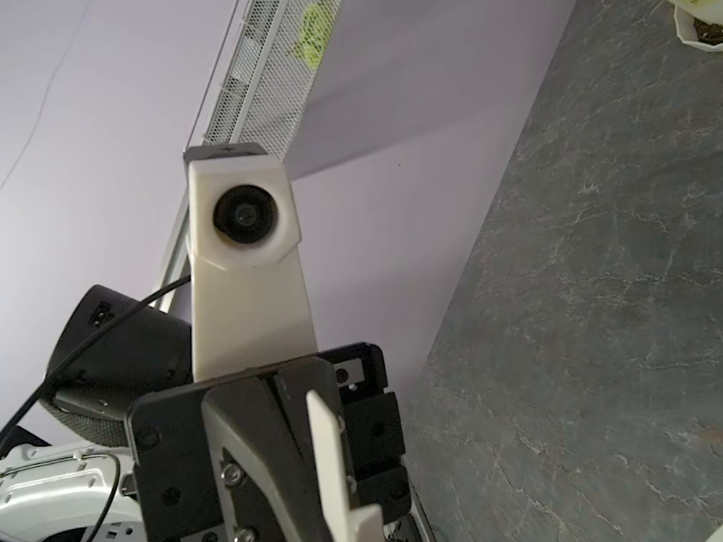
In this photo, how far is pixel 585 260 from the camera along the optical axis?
1.466 feet

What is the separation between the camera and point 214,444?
160 millimetres

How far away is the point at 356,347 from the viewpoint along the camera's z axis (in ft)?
0.666

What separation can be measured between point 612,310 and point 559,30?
1.577 feet

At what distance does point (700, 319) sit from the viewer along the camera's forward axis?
31.2cm

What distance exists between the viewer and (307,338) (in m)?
0.177

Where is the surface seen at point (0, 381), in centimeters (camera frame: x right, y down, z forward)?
(-49.1, 14.3, 66.5)

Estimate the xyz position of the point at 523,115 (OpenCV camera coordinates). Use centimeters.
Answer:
(23.6, -20.8, 72.1)

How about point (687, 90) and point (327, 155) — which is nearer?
point (687, 90)

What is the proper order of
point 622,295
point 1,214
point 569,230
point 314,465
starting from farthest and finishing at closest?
point 1,214 > point 569,230 > point 622,295 > point 314,465

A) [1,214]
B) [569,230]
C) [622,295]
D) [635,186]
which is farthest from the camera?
[1,214]

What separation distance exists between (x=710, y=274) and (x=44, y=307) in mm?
742

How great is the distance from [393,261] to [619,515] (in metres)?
0.459

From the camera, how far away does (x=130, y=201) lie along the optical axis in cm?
65.9

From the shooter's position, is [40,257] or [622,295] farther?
[40,257]

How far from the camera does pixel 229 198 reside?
15.9 centimetres

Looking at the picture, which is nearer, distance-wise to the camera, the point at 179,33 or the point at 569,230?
the point at 569,230

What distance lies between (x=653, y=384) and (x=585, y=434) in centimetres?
6.8

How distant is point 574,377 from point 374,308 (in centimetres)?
36.3

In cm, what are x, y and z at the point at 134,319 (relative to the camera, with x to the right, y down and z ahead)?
(-11.1, 2.3, 24.1)

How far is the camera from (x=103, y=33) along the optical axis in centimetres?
62.9

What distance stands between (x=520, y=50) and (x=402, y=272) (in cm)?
33.5

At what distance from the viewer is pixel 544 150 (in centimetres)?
59.7
